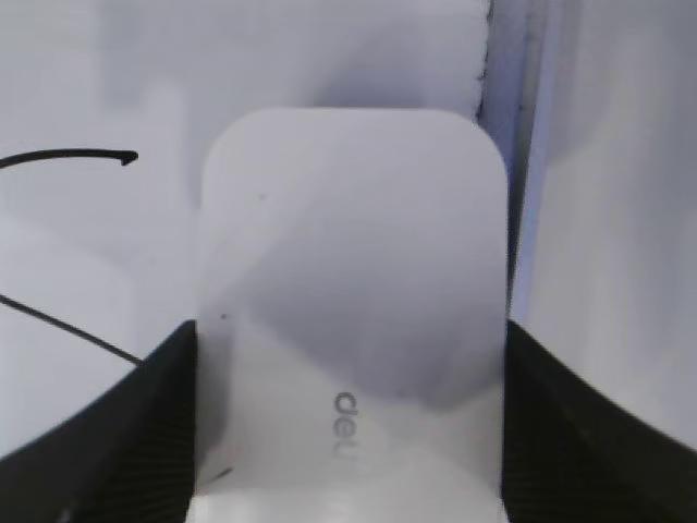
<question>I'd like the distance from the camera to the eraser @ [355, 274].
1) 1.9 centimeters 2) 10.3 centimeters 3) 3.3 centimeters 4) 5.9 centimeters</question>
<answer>2) 10.3 centimeters</answer>
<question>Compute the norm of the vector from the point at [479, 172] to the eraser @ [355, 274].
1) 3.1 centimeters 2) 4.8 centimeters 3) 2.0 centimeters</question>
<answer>1) 3.1 centimeters</answer>
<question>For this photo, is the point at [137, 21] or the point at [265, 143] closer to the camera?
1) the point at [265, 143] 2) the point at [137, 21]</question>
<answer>1) the point at [265, 143]</answer>
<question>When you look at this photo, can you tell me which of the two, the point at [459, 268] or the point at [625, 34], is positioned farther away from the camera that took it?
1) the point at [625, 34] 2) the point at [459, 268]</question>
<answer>1) the point at [625, 34]</answer>
